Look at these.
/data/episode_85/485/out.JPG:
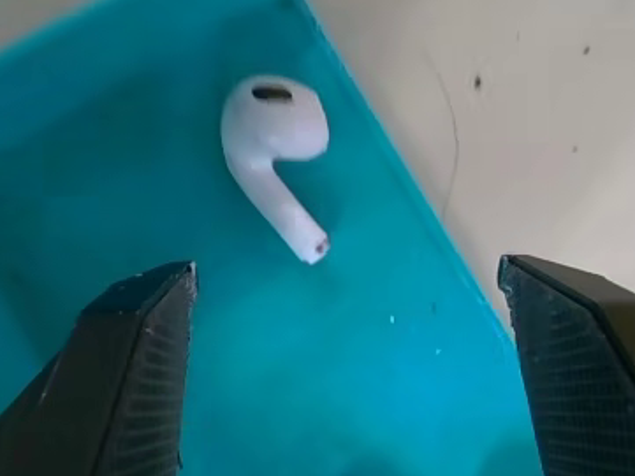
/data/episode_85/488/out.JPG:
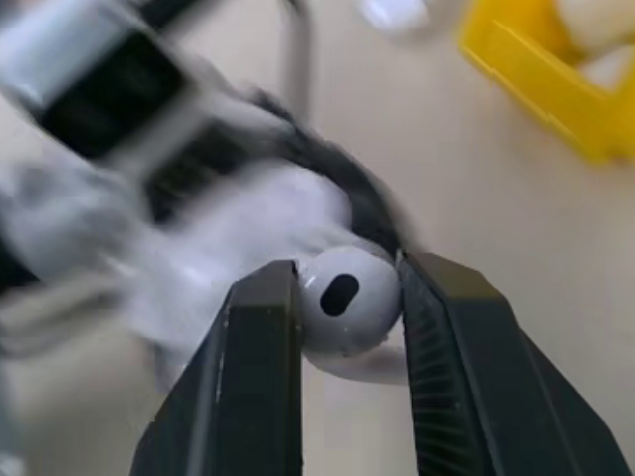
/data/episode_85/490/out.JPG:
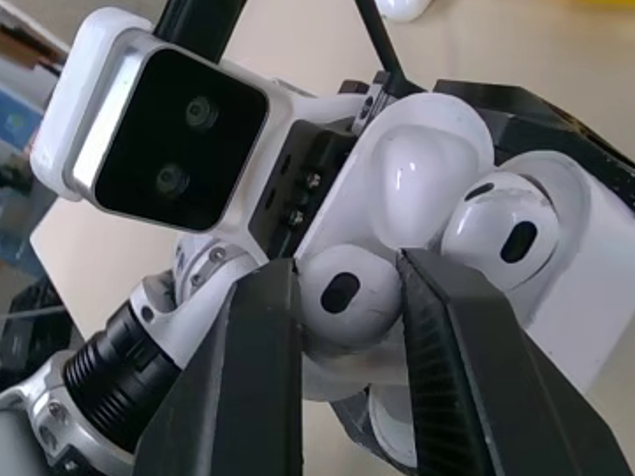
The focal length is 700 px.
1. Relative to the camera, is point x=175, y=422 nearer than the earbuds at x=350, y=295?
yep
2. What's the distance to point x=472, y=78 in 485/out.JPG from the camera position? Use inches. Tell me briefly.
The depth is 6.2 inches.
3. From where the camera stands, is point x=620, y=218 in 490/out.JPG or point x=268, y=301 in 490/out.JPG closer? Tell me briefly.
Point x=268, y=301 in 490/out.JPG is closest.
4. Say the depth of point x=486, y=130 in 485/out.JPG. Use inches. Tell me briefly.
It's roughly 6.3 inches from the lens.
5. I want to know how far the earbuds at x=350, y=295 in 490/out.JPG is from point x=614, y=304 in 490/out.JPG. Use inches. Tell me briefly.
It comes to 2.0 inches.
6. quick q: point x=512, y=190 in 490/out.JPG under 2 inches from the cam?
nope
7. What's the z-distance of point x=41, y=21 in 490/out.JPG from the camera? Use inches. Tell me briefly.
That's 42.4 inches.
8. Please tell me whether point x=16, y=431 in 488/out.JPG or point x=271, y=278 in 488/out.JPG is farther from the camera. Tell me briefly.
Point x=16, y=431 in 488/out.JPG is more distant.
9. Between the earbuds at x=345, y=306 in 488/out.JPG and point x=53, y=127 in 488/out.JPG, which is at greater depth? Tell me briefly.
Point x=53, y=127 in 488/out.JPG is farther.
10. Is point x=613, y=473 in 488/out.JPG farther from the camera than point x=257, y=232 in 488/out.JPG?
nope
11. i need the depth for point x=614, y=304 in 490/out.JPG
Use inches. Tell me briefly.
I'd say 4.8 inches.
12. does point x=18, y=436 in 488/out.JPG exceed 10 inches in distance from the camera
yep
